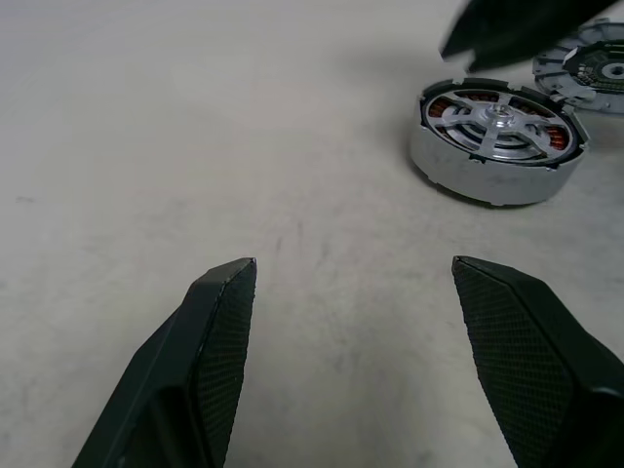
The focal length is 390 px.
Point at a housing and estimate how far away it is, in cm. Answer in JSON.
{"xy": [495, 153], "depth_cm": 20.0}
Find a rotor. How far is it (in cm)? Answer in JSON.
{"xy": [500, 115], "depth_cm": 21.3}
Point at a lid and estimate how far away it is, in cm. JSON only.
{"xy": [595, 64], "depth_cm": 22.9}
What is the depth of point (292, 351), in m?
0.147
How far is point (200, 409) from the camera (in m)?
0.061
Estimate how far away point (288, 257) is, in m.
0.179
